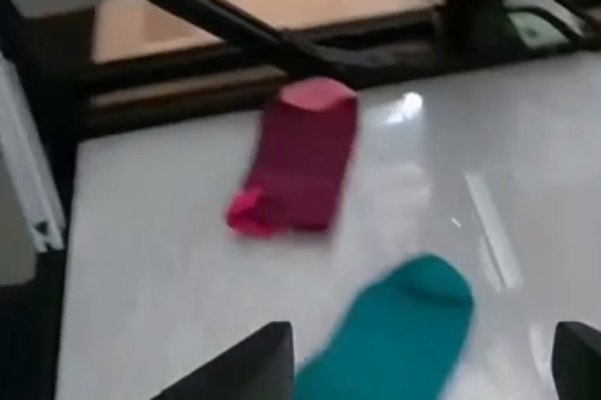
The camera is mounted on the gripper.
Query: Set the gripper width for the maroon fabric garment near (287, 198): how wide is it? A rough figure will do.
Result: 7 centimeters
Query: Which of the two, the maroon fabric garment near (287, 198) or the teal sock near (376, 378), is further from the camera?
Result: the maroon fabric garment
